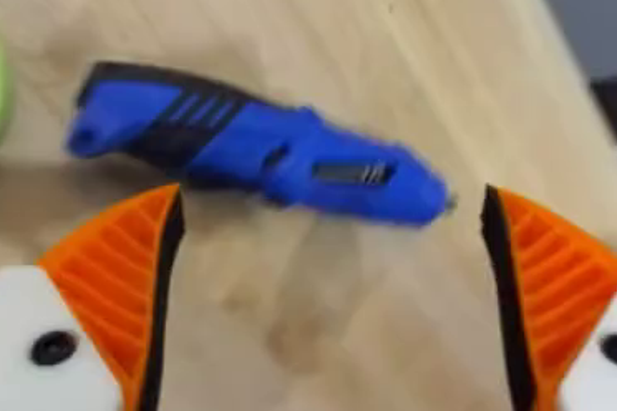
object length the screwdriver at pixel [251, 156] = 20.6 centimeters
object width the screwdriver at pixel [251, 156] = 4.6 centimeters
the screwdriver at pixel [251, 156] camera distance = 29.3 centimeters
